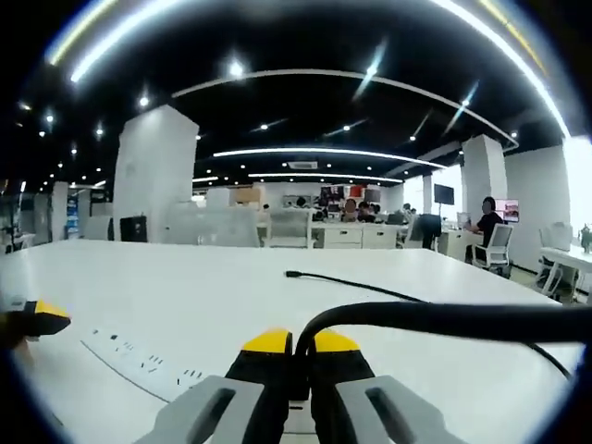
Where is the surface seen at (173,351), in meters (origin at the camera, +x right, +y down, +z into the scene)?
(-0.122, 0.115, 0.137)

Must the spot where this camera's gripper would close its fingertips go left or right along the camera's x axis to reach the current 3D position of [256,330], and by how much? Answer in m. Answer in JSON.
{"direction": "left", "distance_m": 0.058}

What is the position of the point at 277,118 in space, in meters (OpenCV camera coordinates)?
(-0.426, -2.420, 3.553)

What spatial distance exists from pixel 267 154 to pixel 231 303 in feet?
16.745

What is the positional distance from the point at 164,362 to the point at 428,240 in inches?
84.74

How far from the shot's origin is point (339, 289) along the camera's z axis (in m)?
0.329

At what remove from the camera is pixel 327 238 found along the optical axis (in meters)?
2.005

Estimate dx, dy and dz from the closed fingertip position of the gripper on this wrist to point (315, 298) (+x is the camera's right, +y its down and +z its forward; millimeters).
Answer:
(16, 43, 167)

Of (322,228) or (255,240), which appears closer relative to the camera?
(255,240)

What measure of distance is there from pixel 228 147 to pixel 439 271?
5378 millimetres

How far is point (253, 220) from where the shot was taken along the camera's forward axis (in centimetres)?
97.5

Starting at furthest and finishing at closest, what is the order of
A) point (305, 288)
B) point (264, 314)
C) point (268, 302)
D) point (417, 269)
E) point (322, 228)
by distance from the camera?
point (322, 228)
point (417, 269)
point (305, 288)
point (268, 302)
point (264, 314)

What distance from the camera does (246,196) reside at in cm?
269.1

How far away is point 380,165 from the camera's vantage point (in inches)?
196.76

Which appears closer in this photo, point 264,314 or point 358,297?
point 264,314

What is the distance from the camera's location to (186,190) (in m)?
2.800

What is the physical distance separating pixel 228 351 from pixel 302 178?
17.476 ft

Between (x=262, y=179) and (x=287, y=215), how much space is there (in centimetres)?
364.6

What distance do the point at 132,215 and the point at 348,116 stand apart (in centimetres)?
417.6

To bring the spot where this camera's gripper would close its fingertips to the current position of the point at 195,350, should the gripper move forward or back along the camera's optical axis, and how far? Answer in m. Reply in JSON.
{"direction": "forward", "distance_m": 0.022}

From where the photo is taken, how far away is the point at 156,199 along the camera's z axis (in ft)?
6.943

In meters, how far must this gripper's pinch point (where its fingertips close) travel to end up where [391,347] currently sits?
0.108

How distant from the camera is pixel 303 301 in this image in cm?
28.3

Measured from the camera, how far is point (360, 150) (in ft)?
15.155

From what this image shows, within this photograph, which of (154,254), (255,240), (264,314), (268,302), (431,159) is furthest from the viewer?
(431,159)

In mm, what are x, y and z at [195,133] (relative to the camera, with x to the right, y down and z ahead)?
(-1831, -1808, 2803)
